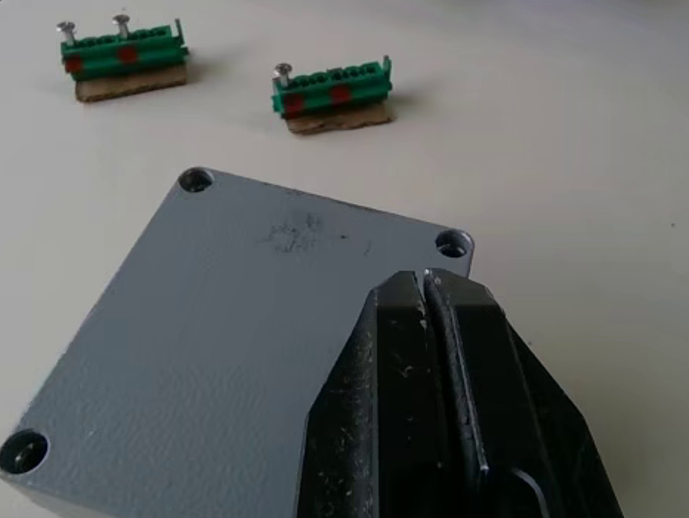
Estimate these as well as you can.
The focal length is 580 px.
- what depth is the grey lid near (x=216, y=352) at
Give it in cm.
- 10.9 cm
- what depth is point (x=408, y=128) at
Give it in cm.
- 23.2 cm
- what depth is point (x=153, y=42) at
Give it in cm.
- 23.5 cm
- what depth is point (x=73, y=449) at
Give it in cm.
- 10.5 cm
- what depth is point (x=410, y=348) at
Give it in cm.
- 7.1 cm
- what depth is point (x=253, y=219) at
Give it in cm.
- 13.5 cm
